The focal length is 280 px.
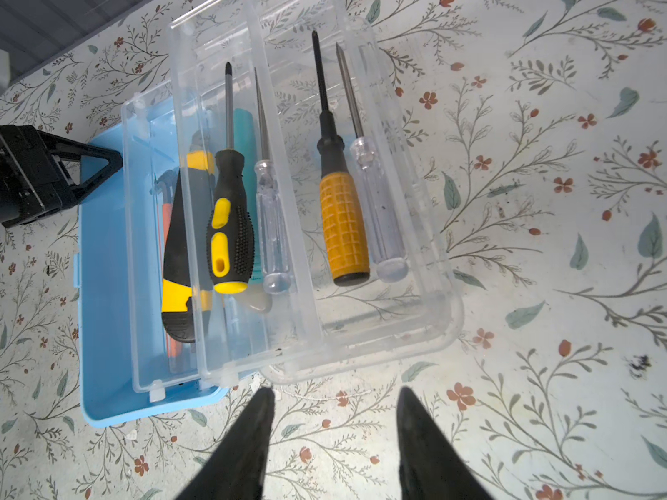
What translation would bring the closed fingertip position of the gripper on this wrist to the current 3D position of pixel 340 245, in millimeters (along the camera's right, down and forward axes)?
(4, -51, 39)

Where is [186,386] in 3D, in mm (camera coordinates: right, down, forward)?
(-115, 100, 223)

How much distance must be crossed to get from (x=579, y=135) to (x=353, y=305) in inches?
9.12

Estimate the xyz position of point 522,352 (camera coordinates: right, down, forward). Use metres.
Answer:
(0.146, 0.074, 0.216)

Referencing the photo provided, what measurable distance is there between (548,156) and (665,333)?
5.58 inches

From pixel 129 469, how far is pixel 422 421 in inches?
14.79

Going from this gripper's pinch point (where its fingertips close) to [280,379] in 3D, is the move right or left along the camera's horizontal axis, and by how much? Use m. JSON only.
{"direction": "left", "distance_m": 0.049}

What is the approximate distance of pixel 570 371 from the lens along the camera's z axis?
205 mm

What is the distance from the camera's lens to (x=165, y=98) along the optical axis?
25.4 centimetres

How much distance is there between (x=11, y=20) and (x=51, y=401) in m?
0.570

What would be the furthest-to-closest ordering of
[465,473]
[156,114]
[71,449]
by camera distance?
[71,449]
[156,114]
[465,473]

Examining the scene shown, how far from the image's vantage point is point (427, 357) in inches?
9.27

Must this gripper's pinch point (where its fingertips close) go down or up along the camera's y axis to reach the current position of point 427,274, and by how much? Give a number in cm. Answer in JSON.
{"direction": "up", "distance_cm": 2.9}

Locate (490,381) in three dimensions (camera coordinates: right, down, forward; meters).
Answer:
(0.122, 0.096, 0.219)

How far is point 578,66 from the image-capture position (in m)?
0.236

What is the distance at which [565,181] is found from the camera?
0.740 ft

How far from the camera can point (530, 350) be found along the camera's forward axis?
0.215 meters

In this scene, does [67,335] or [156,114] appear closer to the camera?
[156,114]

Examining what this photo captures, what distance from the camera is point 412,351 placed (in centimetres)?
24.0

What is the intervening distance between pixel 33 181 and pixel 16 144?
0.027 metres

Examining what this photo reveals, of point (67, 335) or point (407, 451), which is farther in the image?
point (67, 335)

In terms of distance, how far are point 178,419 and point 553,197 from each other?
0.404 m

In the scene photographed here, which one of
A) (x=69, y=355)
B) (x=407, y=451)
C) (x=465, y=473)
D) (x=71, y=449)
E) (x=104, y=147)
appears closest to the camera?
(x=465, y=473)

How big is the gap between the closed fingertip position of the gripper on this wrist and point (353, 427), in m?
0.177

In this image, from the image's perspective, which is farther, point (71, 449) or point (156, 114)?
point (71, 449)

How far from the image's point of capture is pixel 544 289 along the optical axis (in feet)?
0.715

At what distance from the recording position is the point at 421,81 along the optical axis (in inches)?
10.86
